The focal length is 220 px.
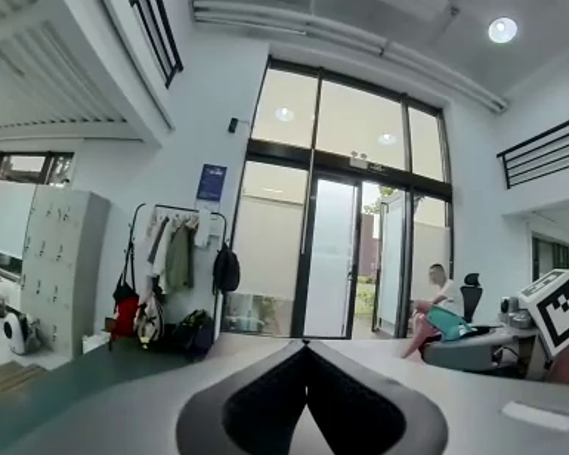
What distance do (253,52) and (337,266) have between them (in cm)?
345.7

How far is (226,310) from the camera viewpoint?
266.0cm

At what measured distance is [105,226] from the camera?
2.299 m

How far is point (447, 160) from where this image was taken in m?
3.388

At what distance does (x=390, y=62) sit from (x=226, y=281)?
433.1cm

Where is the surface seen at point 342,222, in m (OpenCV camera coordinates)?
(0.794, -0.075, 3.014)

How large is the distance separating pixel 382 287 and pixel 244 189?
2.664 meters

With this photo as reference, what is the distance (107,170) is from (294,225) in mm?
2509

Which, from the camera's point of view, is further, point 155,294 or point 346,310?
point 346,310

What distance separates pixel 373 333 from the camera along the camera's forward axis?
3.394 meters

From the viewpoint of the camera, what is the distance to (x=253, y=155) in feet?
9.639

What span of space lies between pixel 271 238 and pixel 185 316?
1.370 m

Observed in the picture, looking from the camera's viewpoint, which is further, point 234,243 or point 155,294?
point 234,243

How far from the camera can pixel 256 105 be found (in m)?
2.979

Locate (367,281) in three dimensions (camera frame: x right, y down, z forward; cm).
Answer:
(131.0, 86.3, 334.0)

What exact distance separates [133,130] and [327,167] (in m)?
2.578

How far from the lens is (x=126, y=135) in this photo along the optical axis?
2.423 meters

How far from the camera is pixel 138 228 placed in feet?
7.017

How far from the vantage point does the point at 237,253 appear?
2.763 m

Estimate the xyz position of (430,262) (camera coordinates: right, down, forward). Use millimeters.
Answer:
(2288, 543, 3053)

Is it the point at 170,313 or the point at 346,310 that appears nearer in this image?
the point at 170,313
